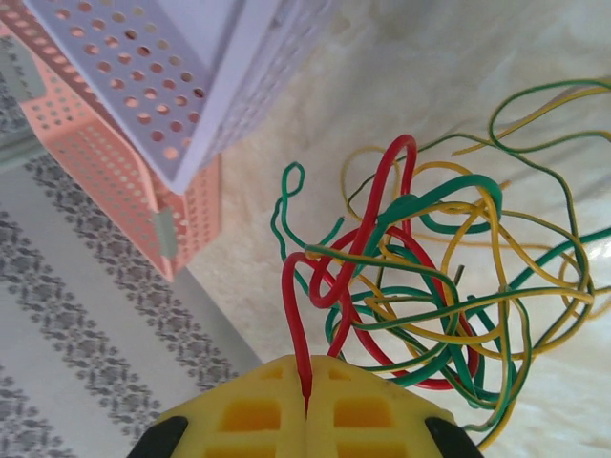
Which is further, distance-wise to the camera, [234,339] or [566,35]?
[234,339]

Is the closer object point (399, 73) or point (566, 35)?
point (566, 35)

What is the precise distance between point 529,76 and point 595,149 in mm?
38

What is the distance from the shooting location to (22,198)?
0.66 metres

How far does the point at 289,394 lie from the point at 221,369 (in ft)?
2.29

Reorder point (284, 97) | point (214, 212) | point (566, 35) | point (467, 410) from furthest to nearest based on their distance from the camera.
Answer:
point (214, 212) > point (467, 410) > point (284, 97) > point (566, 35)

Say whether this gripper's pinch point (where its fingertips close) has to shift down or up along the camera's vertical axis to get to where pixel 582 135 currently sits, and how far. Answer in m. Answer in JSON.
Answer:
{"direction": "up", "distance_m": 0.073}

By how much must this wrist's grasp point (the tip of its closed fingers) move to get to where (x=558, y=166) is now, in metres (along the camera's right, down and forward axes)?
(0.106, -0.064, 0.064)

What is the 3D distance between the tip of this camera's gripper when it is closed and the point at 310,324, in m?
0.35

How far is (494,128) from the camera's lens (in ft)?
0.55

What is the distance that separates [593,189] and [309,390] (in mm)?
151

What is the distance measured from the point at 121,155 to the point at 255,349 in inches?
15.18

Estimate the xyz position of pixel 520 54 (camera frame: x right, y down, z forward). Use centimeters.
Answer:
(8.4, -6.9, 14.5)

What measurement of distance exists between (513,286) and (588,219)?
5.5 centimetres

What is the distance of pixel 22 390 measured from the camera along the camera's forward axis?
578 millimetres

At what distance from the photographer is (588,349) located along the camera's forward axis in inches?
7.76

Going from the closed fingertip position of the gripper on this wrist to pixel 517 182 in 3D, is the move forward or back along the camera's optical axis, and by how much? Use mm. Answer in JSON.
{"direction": "forward", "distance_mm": 80}

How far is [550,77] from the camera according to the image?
14.2 cm

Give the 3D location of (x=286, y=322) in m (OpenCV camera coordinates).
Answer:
(-0.024, 0.116, 0.484)

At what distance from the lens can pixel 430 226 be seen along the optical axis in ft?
0.68

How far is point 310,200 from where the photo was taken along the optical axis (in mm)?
296

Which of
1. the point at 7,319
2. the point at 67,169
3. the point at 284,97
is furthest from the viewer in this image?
the point at 7,319

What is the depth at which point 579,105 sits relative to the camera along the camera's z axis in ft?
0.46

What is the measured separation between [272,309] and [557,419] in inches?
12.85

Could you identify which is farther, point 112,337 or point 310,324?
point 112,337

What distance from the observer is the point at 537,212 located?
0.17 m

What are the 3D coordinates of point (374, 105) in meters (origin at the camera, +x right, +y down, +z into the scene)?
(0.038, -0.070, 0.205)
